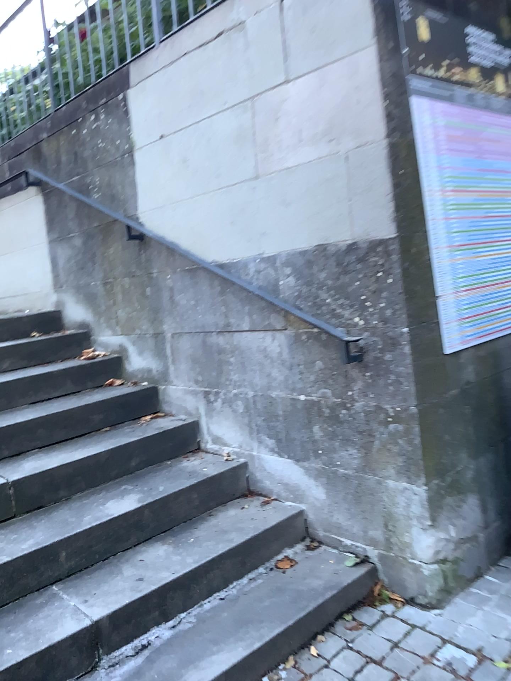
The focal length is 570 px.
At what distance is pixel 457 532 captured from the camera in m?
2.01

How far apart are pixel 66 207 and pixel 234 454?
1964 millimetres

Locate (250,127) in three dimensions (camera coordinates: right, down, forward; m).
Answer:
(-0.02, -0.85, 2.35)

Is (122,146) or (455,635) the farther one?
(122,146)

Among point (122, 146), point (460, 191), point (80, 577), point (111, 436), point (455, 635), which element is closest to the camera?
point (455, 635)

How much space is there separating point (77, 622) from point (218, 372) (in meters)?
1.23

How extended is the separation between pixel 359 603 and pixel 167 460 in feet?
3.52

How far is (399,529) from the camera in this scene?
2027 millimetres

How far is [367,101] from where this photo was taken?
1.94 metres

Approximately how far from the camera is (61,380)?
2984mm

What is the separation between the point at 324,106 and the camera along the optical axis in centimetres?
206

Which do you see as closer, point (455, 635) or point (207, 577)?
point (455, 635)

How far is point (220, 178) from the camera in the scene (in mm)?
2514

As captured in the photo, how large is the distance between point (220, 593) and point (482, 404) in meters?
1.18

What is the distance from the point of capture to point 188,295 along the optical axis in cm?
276

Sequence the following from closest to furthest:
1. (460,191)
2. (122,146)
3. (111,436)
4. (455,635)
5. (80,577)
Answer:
(455,635), (80,577), (460,191), (111,436), (122,146)

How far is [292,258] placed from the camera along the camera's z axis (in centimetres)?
225

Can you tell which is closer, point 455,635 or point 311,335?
point 455,635

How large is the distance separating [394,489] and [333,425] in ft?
1.07

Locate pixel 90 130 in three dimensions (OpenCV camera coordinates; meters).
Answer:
(-0.94, -1.17, 3.27)

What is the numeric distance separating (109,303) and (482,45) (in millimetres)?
2268

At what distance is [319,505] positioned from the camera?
2.29 metres

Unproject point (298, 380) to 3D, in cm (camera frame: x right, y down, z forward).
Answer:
(18, 19, 230)
